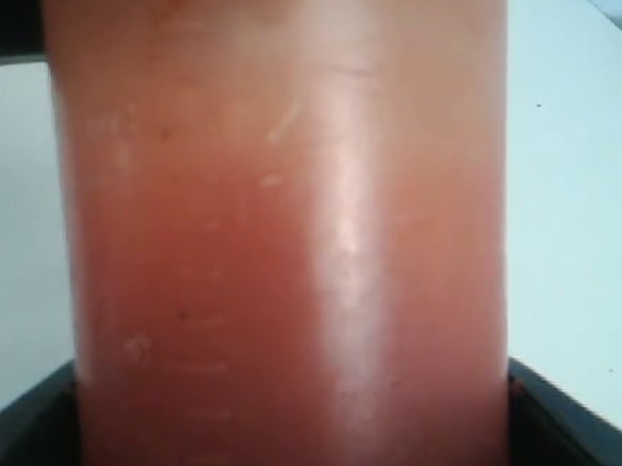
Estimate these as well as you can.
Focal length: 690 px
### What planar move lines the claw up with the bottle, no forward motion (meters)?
left by 0.002m; up by 0.062m

